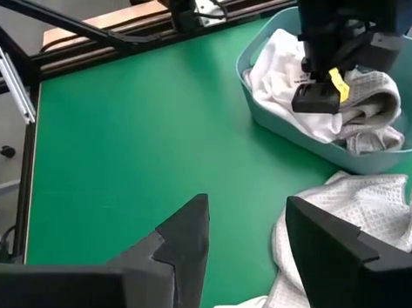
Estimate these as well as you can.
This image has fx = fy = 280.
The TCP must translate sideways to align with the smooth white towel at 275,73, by 3 inches right.
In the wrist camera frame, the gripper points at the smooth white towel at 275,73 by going up.
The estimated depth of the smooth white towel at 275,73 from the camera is 17 inches.
